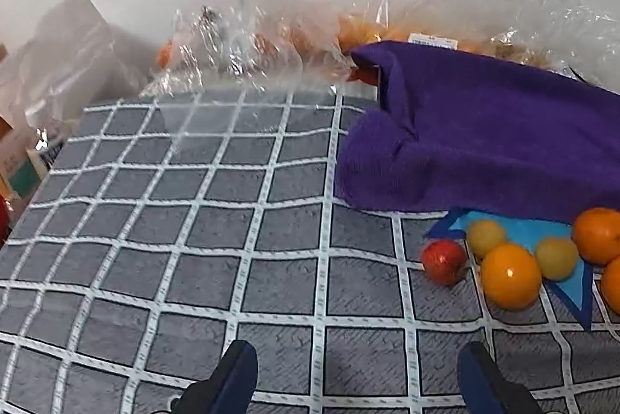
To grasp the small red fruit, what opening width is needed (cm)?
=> 2.2
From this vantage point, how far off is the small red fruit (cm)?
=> 18.4
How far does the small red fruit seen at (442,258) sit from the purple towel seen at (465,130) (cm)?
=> 15.5
